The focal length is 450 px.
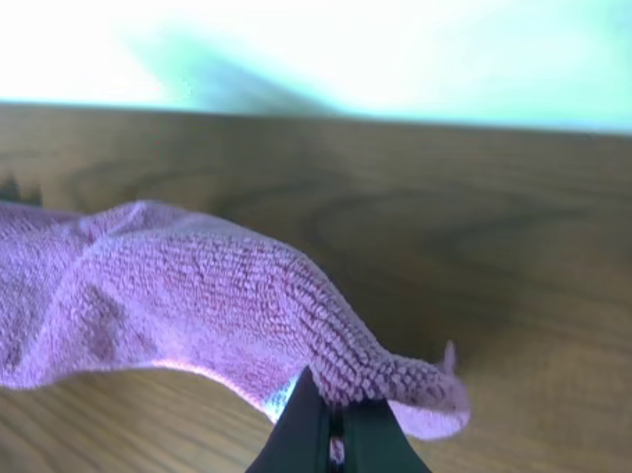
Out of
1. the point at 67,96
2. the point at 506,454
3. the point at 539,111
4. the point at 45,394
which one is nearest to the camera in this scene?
the point at 506,454

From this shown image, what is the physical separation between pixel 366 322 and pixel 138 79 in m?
0.366

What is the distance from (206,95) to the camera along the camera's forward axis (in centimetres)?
47.2

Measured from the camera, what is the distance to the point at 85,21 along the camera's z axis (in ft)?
1.436

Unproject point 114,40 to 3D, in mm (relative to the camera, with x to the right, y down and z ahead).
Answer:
(-201, -196, 451)

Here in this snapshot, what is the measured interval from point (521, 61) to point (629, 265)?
15.8cm

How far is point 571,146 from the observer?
1.075 ft

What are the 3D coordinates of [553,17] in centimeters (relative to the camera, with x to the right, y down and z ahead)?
(15.3, -14.1, 28.1)

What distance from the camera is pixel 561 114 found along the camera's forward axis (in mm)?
339

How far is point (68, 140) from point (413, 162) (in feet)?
1.342

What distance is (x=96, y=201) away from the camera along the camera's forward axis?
1.556 feet

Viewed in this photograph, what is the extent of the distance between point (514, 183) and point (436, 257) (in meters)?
0.081

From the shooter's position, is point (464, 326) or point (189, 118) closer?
point (464, 326)

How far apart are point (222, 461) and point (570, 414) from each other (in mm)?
232

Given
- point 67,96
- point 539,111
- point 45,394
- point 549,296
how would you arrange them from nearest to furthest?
point 549,296
point 539,111
point 45,394
point 67,96

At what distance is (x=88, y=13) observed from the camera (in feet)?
1.401

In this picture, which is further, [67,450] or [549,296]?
[67,450]

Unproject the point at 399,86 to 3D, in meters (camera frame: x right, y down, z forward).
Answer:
(0.070, -0.126, 0.375)

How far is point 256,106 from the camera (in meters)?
0.458

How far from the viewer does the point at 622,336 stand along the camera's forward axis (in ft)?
0.889

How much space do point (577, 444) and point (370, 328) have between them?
143mm

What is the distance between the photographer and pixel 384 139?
0.386 meters

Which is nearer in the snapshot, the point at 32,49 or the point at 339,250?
the point at 339,250
